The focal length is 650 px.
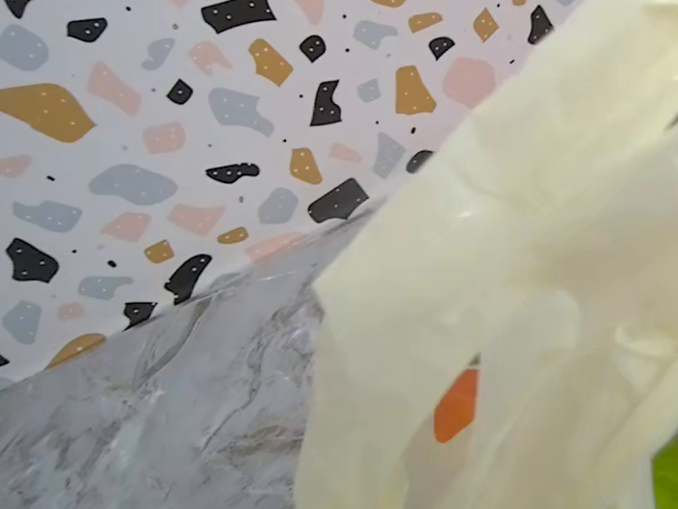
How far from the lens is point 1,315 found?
66.8 centimetres

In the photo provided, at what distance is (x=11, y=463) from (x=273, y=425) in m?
0.212

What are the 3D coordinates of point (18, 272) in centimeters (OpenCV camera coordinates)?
(-24.7, 1.0, 65.3)

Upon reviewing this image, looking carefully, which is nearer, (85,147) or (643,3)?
(643,3)

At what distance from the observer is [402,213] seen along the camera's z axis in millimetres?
113

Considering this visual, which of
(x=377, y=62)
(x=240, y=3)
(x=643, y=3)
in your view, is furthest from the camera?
(x=377, y=62)

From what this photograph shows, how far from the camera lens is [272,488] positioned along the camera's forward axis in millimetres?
475

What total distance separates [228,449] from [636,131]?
461 millimetres

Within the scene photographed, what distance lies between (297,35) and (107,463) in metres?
0.344

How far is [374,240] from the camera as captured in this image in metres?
0.115

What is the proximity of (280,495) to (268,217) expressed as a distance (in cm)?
28.0

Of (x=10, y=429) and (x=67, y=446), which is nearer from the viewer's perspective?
(x=67, y=446)

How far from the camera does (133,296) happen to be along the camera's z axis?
688 mm

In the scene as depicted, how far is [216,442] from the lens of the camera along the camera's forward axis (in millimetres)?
526

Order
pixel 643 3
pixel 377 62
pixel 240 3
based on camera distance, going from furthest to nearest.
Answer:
pixel 377 62 > pixel 240 3 > pixel 643 3

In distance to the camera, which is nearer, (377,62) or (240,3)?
(240,3)

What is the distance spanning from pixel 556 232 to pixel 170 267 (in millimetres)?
605

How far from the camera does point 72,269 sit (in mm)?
662

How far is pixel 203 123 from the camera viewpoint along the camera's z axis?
62.3 cm

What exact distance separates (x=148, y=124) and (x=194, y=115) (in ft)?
0.113

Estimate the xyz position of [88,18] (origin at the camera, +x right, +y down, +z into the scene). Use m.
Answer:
(-0.176, -0.168, 0.565)

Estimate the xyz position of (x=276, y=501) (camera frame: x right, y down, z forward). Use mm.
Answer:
(-32, 149, 465)

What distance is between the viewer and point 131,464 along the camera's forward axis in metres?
0.546
